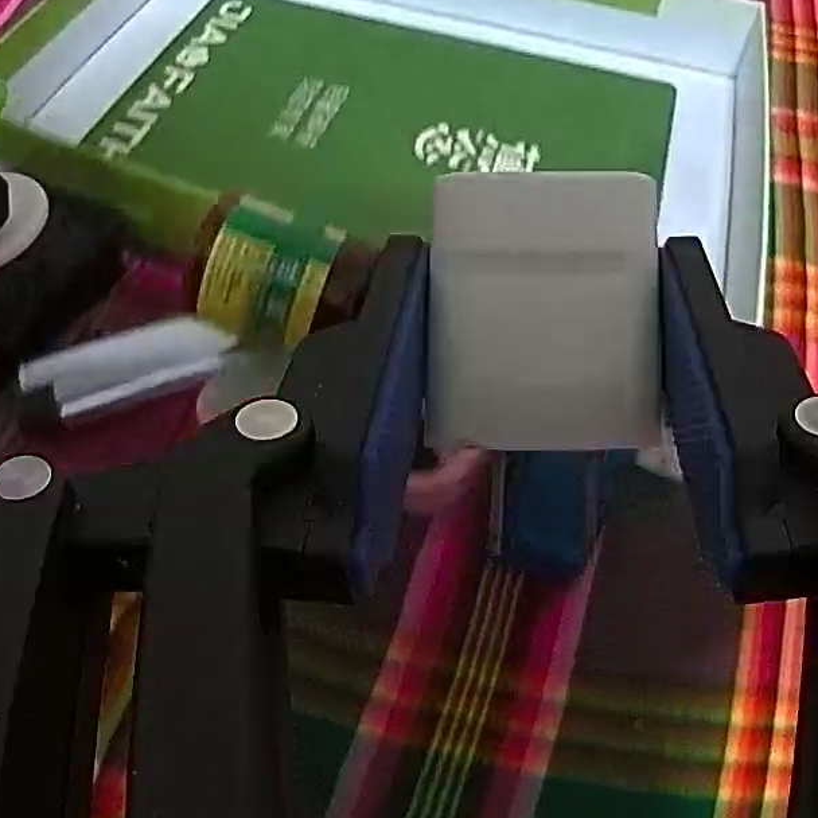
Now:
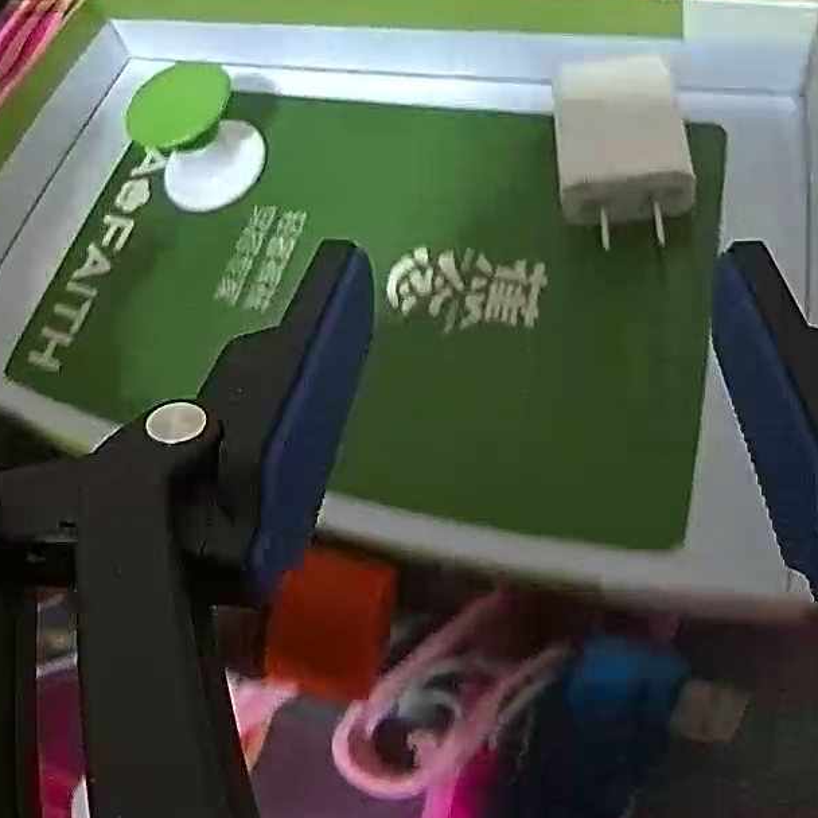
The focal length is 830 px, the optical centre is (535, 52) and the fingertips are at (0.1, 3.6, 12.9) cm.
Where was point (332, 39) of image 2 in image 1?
out of view
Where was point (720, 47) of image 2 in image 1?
[681, 28]
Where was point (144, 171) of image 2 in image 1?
[203, 41]
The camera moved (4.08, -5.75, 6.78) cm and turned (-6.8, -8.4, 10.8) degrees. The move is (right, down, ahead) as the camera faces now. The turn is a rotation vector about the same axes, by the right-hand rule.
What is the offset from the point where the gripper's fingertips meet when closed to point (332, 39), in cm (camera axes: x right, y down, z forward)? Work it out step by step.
In image 1: out of view, so can't triangulate
Depth ≈ 24.9 cm
Right of the camera = (x - centre x) · depth / focal length = (332 - 535) · 24.9 / 830 = -6.1 cm
Down from the camera = (y - centre y) · depth / focal length = (39 - 52) · 24.9 / 830 = -0.4 cm
Offset = (right, down, depth) - fingertips = (-6.1, -0.4, 24.9) - (0.1, 3.6, 12.9) = (-6.2, -4.0, 12.0) cm
Between the fingers? no
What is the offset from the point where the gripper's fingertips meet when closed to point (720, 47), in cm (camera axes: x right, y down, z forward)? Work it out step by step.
In image 1: (681, 28)
Lens distortion: small
With the camera's turn undone = (681, 28) rotated by (6.8, 8.4, -10.8) degrees = (796, -114)
Parallax in y = -114 - 47 = -161 px
Pixels from centre = -114 - 52 = -166 px
Depth = (focal length · move down - pixels from centre · move ahead) / parallax = (830 · (-5.75) - (-166) · 6.78) / (-161) = (-4772.5 - (-1125.48)) / (-161) = -3647.02 / (-161) = 22.7 cm
Right of the camera = (x - centre x) · depth / focal length = (720 - 535) · 22.7 / 830 = 5.1 cm
Down from the camera = (y - centre y) · depth / focal length = (47 - 52) · 22.7 / 830 = -0.1 cm
Offset = (right, down, depth) - fingertips = (5.1, -0.1, 22.7) - (0.1, 3.6, 12.9) = (5.0, -3.7, 9.8) cm
Between the fingers? no
